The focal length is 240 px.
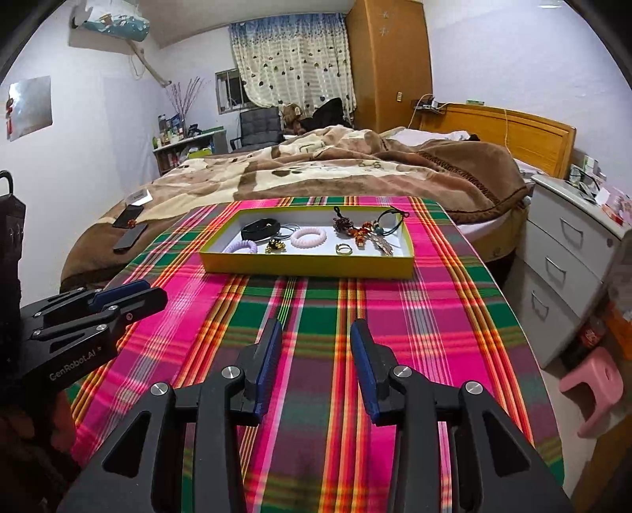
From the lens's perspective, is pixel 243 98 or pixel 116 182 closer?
pixel 116 182

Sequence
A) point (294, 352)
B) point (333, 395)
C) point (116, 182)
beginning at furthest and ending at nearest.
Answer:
1. point (116, 182)
2. point (294, 352)
3. point (333, 395)

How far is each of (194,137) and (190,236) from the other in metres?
2.290

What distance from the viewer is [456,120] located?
1.297 meters

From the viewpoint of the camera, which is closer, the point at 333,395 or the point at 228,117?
the point at 333,395

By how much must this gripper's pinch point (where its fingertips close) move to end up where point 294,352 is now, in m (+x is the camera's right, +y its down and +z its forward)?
(-0.019, 0.043, 0.081)

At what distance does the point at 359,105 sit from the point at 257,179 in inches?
74.84

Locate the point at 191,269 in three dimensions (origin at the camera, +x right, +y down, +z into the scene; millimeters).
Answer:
(-185, 7, 335)

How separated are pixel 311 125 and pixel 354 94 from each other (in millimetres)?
629

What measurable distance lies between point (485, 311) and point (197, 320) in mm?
326

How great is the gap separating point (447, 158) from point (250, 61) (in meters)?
2.432

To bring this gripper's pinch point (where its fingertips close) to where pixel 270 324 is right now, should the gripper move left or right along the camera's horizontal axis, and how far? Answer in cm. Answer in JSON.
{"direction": "left", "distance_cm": 2.2}

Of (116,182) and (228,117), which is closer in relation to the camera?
(116,182)

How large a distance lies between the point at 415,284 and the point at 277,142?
236.1 cm

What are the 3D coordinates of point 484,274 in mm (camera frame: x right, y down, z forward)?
(230, 13, 270)

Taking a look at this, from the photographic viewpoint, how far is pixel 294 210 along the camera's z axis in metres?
0.413

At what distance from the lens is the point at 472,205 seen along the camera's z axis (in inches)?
24.97

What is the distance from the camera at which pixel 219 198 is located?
76.5cm

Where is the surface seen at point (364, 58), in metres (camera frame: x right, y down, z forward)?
(0.458, -1.869, 1.577)

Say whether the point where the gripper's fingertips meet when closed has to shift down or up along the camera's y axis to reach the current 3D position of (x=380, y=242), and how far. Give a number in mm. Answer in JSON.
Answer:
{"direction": "up", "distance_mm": 69}

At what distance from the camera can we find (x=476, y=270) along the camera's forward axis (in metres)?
0.281

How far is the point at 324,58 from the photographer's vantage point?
1.959 m

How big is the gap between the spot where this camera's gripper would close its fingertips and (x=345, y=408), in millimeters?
84

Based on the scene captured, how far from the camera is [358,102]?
81.87 inches

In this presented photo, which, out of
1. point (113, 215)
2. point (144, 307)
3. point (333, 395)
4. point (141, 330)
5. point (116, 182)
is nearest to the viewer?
point (144, 307)

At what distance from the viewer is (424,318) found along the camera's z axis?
22.9 centimetres

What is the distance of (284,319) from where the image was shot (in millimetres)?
245
